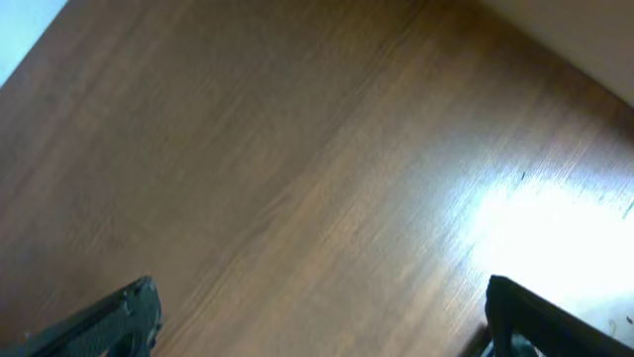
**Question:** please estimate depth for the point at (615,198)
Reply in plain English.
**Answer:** That's 427 millimetres.

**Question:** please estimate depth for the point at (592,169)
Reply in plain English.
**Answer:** That's 430 millimetres.

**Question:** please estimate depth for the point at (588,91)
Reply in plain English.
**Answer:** That's 435 millimetres.

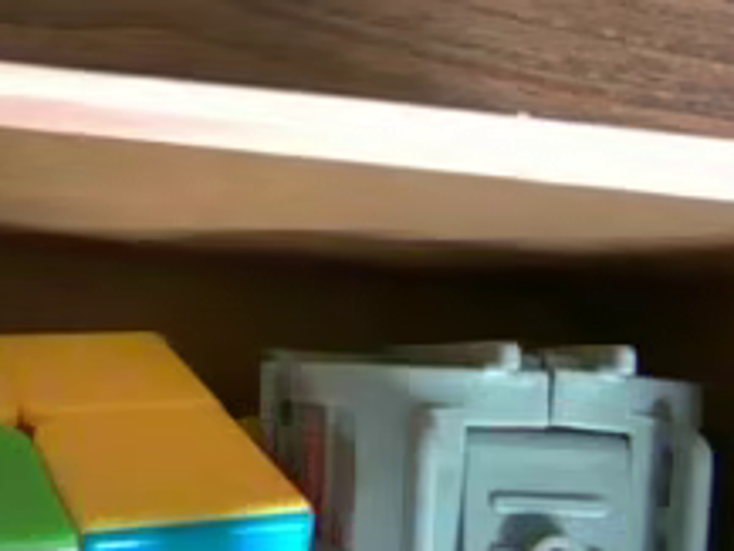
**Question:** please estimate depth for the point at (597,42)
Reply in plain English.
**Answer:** That's 207 millimetres.

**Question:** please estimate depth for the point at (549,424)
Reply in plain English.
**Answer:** That's 130 millimetres.

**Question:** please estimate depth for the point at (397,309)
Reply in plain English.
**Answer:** That's 195 millimetres.

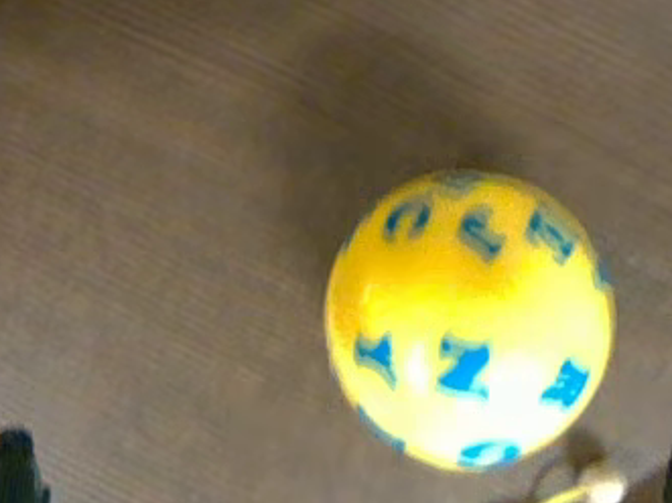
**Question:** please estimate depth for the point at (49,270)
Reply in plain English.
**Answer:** That's 195 millimetres.

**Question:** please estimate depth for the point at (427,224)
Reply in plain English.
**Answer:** That's 135 millimetres.

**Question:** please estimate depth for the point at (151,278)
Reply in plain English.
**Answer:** That's 195 millimetres.

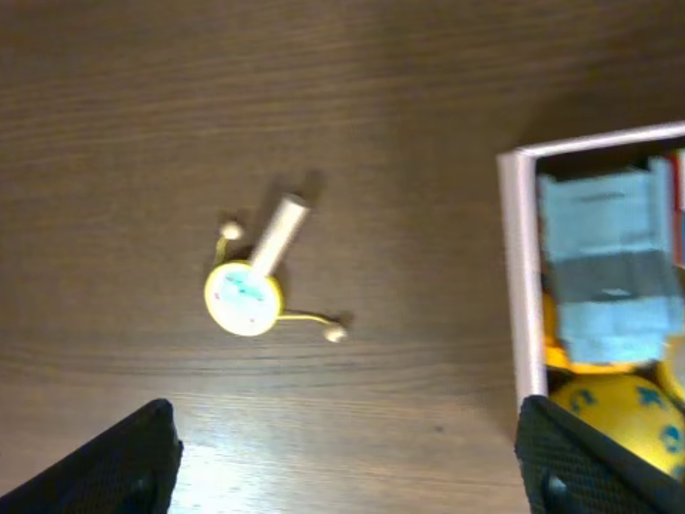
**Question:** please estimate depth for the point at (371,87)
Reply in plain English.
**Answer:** That's 265 millimetres.

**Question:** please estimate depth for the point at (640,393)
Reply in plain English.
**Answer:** That's 214 millimetres.

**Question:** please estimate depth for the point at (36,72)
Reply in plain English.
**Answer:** That's 324 millimetres.

